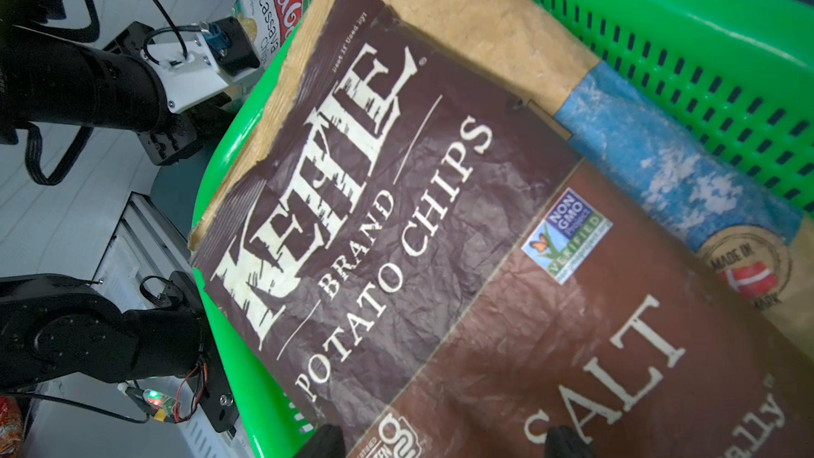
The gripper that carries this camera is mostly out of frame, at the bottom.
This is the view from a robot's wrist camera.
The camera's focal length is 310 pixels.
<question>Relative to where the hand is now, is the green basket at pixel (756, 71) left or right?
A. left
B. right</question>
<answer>B</answer>
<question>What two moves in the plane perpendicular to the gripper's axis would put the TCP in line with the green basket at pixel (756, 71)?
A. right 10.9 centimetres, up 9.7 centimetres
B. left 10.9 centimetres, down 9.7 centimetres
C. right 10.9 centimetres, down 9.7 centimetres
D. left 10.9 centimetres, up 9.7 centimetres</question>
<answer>A</answer>
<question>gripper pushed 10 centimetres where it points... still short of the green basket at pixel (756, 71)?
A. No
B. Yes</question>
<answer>A</answer>
